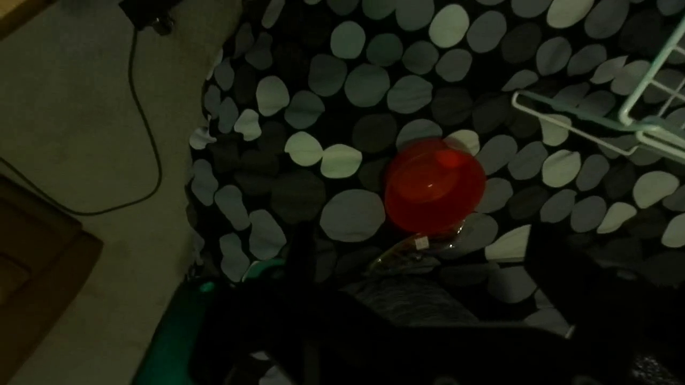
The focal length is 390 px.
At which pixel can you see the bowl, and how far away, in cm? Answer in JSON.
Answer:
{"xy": [434, 187], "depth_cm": 48.9}

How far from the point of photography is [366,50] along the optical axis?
434mm

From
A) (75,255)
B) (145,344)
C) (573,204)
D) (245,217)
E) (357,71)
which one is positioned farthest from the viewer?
(145,344)

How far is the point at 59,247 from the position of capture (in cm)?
125.5

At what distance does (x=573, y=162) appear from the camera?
1.676 ft

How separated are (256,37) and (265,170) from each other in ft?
0.58

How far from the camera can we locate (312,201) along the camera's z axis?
0.52 metres

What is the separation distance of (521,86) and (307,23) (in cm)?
25.5

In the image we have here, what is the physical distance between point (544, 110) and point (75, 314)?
71.09 inches

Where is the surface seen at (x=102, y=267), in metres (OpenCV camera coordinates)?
(-0.914, 0.276, 1.478)

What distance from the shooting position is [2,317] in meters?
1.05

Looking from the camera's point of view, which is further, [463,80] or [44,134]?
[44,134]

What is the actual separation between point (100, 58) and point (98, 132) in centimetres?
23.8

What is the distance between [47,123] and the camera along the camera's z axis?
48.13 inches

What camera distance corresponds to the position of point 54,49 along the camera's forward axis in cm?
112.9

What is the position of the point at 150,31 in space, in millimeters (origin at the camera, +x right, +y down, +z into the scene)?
(-557, -467, 1123)

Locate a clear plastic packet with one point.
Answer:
(411, 252)

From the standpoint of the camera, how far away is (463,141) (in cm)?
46.5

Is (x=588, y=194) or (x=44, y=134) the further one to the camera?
(x=44, y=134)
